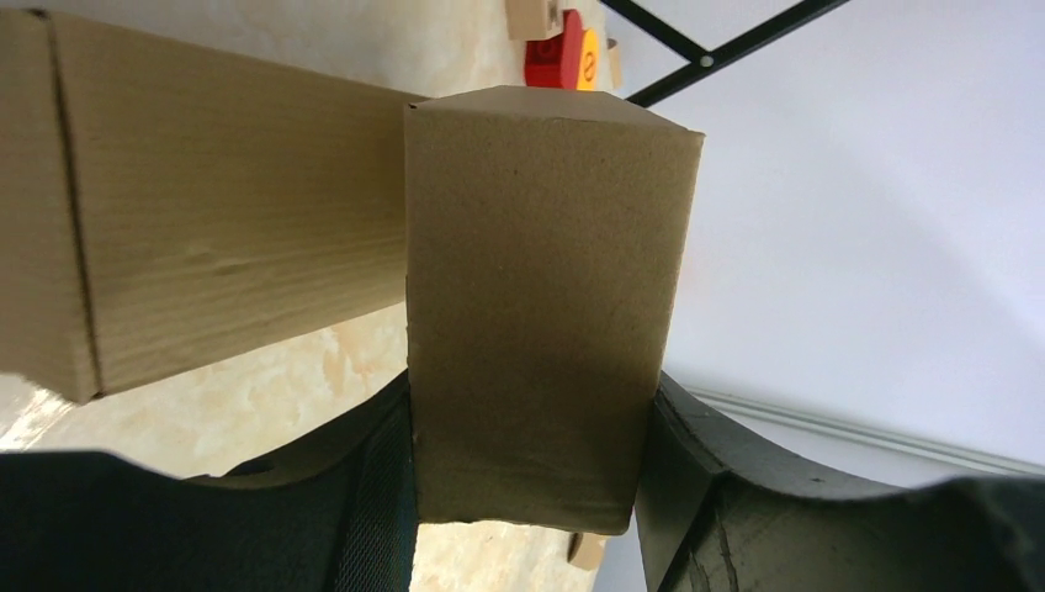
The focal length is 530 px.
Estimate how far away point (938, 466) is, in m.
0.979
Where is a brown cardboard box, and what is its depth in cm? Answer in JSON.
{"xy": [553, 172], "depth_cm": 9.1}
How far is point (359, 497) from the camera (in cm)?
7.5
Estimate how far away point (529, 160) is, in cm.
9.1
